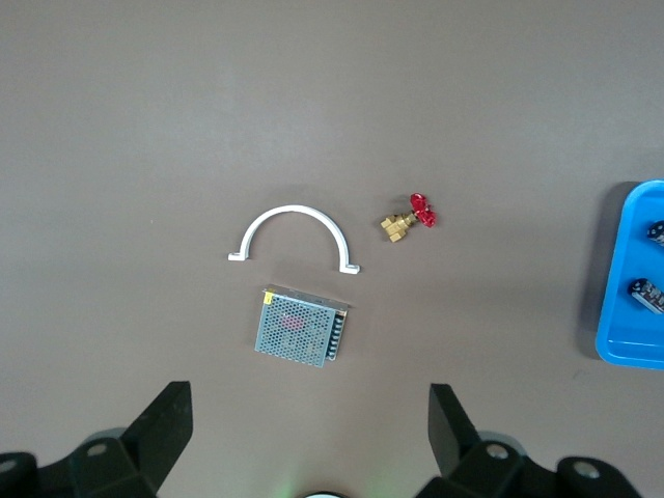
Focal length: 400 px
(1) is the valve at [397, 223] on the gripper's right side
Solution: yes
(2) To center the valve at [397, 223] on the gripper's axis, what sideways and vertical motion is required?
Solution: right by 3.9 in, up by 2.7 in
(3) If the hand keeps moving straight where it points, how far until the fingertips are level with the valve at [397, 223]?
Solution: 16.5 in
